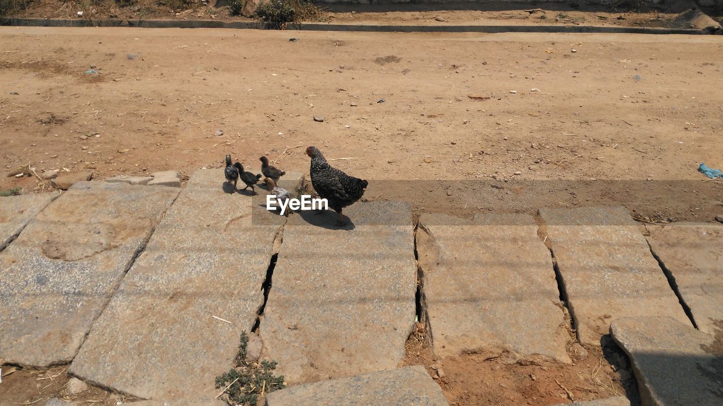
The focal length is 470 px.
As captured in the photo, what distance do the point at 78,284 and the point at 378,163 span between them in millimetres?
3638

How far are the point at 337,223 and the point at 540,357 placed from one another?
2387 mm

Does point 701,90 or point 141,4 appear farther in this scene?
point 141,4

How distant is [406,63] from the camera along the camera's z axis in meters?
9.69

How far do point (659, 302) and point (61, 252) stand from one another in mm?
5691

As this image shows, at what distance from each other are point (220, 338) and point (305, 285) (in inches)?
34.6

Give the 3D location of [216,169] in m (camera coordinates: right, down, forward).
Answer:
(-1.84, -0.43, 5.93)

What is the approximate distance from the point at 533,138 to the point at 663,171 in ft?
5.56

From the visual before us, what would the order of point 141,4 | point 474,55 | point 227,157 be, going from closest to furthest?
point 227,157 → point 474,55 → point 141,4

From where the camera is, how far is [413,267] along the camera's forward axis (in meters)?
4.57

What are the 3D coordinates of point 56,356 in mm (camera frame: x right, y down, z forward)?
(-2435, 1230, 3750)

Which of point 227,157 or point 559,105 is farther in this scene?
point 559,105

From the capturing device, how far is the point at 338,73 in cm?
912

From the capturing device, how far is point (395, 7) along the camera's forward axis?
13173 mm

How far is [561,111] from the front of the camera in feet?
25.1

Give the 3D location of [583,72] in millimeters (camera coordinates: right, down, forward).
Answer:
(4407, -2603, 9309)

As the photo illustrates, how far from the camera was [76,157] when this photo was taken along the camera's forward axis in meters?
6.21

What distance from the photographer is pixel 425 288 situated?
14.5 ft

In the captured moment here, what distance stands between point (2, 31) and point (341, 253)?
36.4 feet

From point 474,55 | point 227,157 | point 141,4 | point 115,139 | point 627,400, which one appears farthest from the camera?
point 141,4

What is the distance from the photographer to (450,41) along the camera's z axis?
10940 mm

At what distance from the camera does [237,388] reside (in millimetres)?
3529

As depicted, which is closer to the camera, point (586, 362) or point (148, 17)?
point (586, 362)
